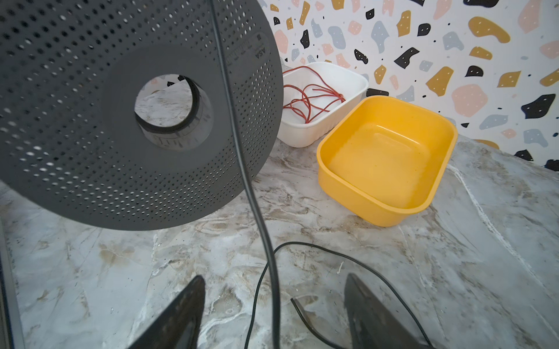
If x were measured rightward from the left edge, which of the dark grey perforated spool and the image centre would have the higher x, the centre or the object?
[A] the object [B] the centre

B

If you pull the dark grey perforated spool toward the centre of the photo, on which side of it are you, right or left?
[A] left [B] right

B

